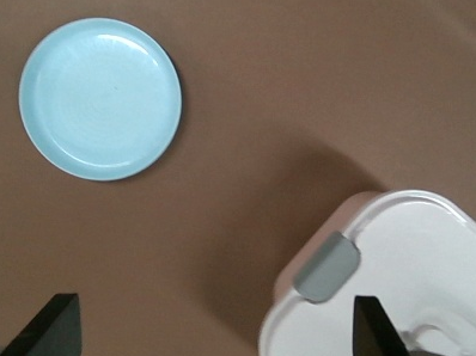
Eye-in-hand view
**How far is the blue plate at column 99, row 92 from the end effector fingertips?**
43.2cm

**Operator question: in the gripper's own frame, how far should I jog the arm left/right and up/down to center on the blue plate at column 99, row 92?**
16.2cm to the left; 9.1cm up

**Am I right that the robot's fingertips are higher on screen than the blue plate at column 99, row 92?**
no

